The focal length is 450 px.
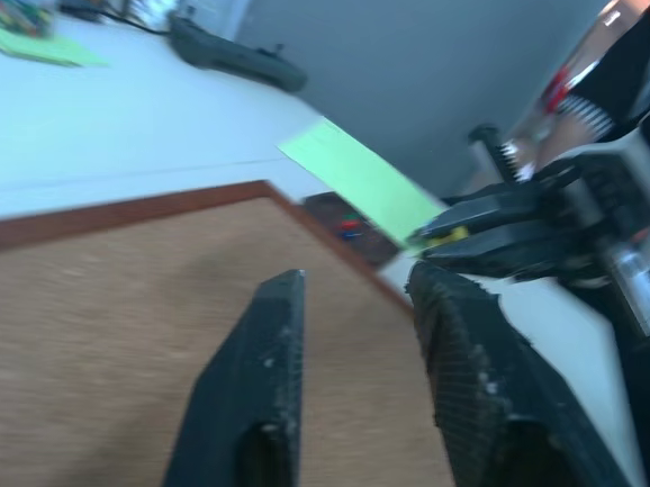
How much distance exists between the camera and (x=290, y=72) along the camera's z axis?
76.4 centimetres

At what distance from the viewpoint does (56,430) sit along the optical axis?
0.139 m

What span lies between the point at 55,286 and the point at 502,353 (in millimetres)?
181

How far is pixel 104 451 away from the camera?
141 millimetres

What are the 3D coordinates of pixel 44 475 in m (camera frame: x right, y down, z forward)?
(-0.083, 0.069, 0.128)

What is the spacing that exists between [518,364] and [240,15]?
949 millimetres

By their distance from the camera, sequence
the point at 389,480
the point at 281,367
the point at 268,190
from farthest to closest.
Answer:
the point at 268,190, the point at 389,480, the point at 281,367

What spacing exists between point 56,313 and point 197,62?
21.99 inches

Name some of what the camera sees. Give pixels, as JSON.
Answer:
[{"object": "dark wooden tray", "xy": [334, 207]}]

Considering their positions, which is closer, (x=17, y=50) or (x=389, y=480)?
(x=389, y=480)

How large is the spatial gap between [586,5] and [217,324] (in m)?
0.958

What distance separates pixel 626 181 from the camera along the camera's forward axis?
18.2cm

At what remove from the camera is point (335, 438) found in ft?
0.636

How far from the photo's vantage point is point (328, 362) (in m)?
0.230

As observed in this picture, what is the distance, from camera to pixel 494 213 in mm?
182

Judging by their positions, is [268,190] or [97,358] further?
[268,190]

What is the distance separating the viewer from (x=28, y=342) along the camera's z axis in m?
0.157

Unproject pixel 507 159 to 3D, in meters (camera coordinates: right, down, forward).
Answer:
(0.113, -0.052, 0.272)
